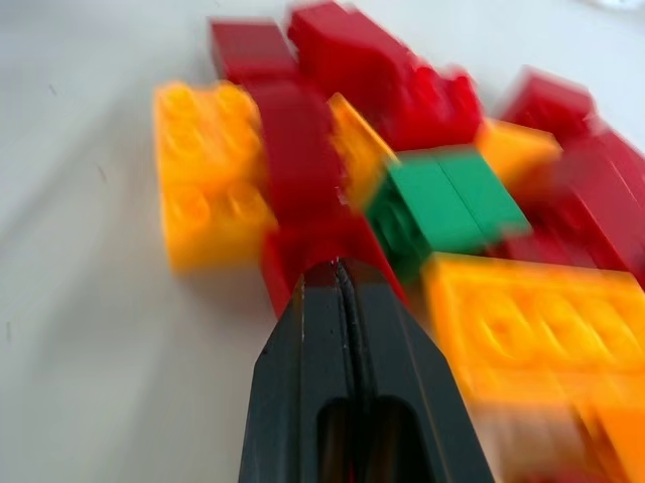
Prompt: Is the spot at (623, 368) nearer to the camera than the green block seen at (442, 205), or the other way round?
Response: The spot at (623, 368) is nearer.

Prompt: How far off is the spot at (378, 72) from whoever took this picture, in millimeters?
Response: The depth is 157 mm.

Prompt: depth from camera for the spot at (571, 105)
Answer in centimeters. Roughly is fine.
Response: I'd estimate 16 cm.

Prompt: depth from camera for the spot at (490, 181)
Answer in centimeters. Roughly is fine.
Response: 12 cm.

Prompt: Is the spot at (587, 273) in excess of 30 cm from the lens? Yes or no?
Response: No

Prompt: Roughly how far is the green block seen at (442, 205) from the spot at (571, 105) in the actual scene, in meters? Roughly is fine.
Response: Roughly 0.10 m.

